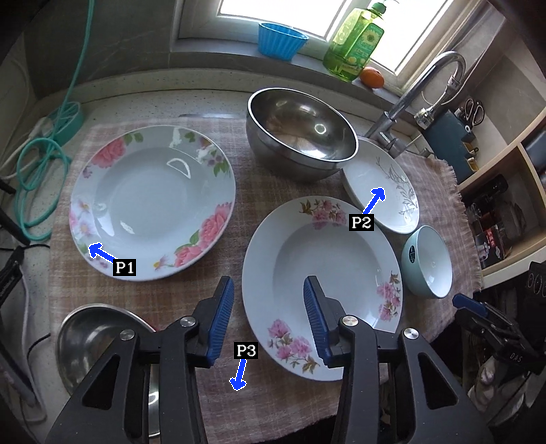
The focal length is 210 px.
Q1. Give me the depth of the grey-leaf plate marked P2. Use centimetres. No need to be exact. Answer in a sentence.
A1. The grey-leaf plate marked P2 lies at roughly 33 cm from the camera.

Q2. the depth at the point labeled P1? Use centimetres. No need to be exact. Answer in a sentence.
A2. In camera coordinates, the point labeled P1 has a depth of 14 cm.

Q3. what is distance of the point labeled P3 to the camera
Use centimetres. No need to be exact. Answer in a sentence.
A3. The camera depth at the point labeled P3 is 15 cm.

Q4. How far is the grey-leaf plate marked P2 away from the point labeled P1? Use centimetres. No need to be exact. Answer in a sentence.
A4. The distance of the grey-leaf plate marked P2 from the point labeled P1 is about 41 cm.

